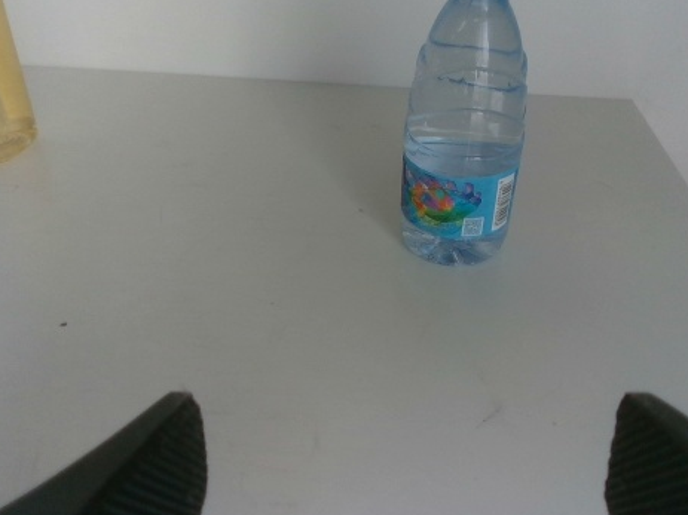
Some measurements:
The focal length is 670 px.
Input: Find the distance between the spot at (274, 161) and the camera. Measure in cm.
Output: 49.5 cm.
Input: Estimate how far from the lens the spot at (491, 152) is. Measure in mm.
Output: 347 mm.
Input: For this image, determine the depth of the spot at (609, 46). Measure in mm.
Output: 568 mm.
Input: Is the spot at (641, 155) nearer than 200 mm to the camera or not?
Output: No.
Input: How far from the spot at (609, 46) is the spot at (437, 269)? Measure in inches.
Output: 12.3 in.
